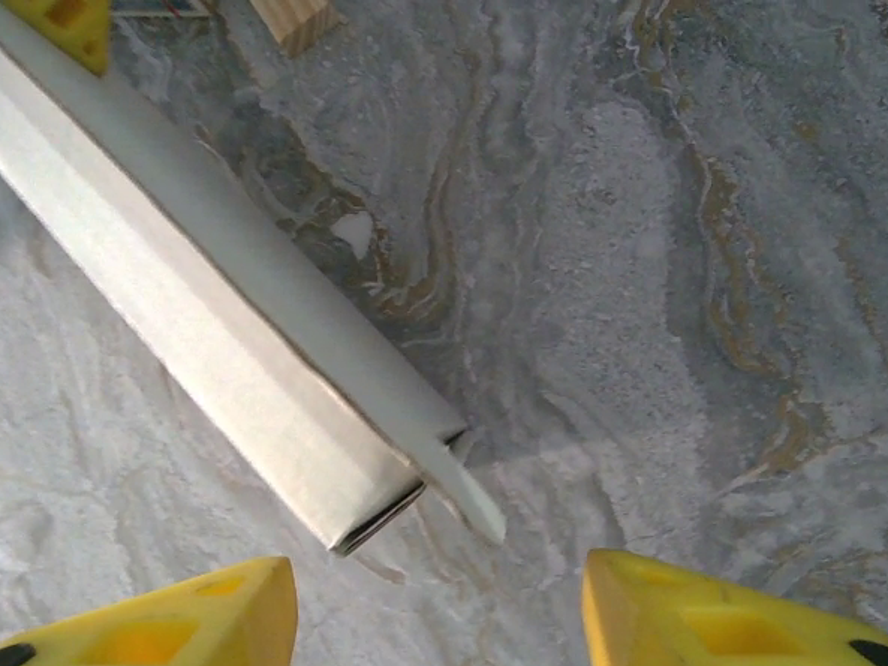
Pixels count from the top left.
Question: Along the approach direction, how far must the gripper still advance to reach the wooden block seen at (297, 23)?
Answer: 231 millimetres forward.

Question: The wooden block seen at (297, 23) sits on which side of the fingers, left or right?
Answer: I'd say left.

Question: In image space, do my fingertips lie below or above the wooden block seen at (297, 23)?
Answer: In the photo, the fingertips are below the wooden block seen at (297, 23).

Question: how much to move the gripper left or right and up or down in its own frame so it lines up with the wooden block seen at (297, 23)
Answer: Shift 61 millimetres left and 98 millimetres up.

